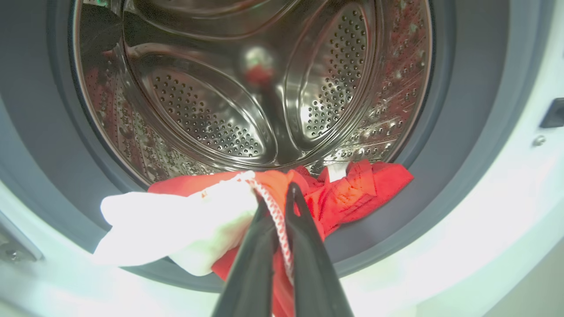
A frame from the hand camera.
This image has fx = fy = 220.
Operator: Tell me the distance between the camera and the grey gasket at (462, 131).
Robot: 6.0 inches.
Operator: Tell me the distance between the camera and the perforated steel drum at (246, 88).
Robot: 17.4 inches.
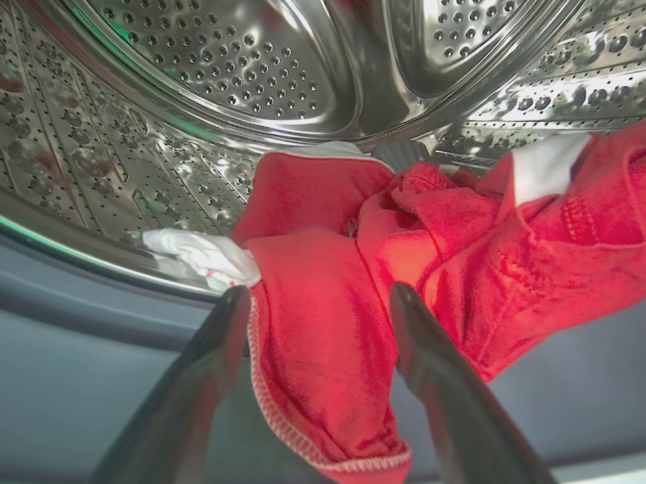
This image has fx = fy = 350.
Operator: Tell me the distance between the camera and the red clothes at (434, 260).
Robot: 4.8 inches.
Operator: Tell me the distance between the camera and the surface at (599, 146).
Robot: 4.3 inches.
